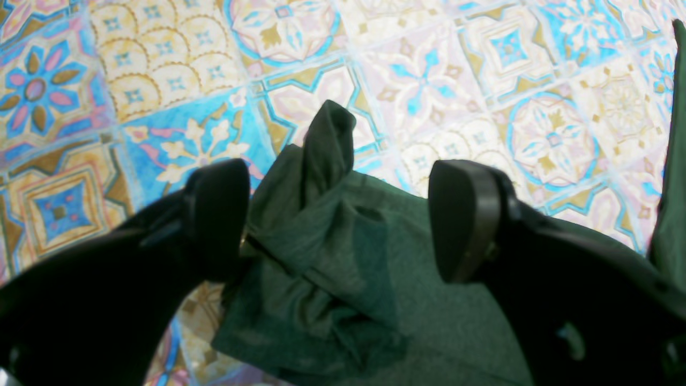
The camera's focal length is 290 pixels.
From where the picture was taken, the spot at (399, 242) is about 198 mm away.
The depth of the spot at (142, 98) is 204 mm.
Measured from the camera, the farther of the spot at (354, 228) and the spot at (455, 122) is the spot at (455, 122).
